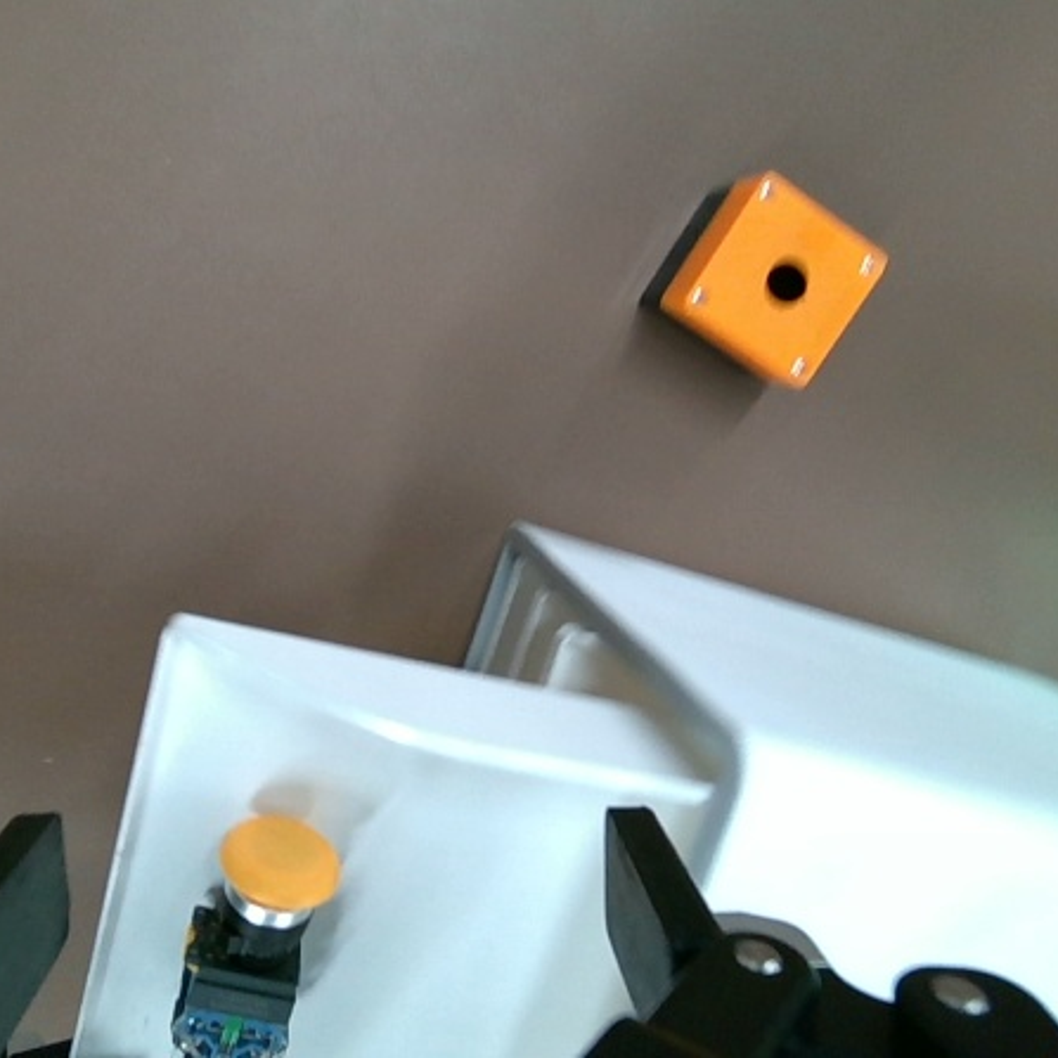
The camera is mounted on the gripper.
<question>Find the true width of the button.</question>
<answer>0.036 metres</answer>
<question>Give me the depth of the button.</question>
<answer>0.286 metres</answer>
<question>Measure the orange cube at (770, 278) to the button at (275, 881), straight line.</question>
<answer>0.351 metres</answer>
<question>Along the viewing direction, how far away is the orange cube?</question>
<answer>0.442 metres</answer>
